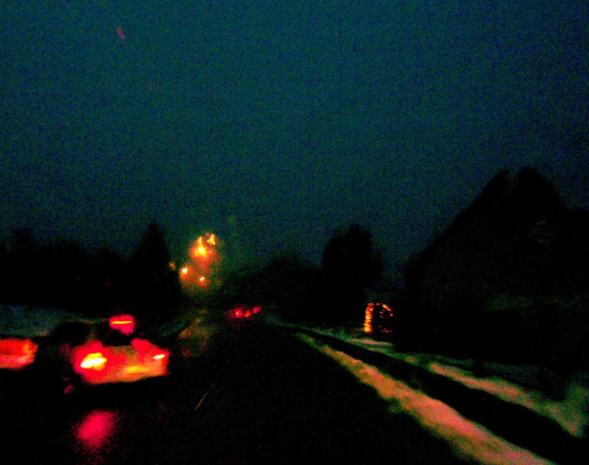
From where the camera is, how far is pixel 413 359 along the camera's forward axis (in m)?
12.6

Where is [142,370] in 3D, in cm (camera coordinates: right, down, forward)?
(-276, 247, 782)

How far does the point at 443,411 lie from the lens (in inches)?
236

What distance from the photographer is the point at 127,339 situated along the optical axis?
25.7 ft

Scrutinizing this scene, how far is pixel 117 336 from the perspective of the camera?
25.3ft

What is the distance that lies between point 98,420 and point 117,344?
1.31m

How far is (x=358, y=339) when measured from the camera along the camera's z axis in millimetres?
20658

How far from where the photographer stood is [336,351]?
46.7 ft

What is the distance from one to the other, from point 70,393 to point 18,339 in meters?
7.40

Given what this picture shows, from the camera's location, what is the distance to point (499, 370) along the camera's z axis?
408 inches

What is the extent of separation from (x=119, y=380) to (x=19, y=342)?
7800 mm

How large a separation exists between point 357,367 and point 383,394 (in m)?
3.20

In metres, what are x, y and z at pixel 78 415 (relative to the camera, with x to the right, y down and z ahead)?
(-3.32, 2.75, 6.47)

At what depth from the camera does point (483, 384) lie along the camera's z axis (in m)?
8.34

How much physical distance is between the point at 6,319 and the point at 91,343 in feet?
38.7

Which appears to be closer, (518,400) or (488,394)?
(518,400)

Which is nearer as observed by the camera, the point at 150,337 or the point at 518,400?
the point at 518,400

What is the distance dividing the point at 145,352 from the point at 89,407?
1.31 meters

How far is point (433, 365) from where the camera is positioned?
10.9 metres

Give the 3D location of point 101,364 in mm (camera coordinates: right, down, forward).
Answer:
(-3318, 2226, 7409)
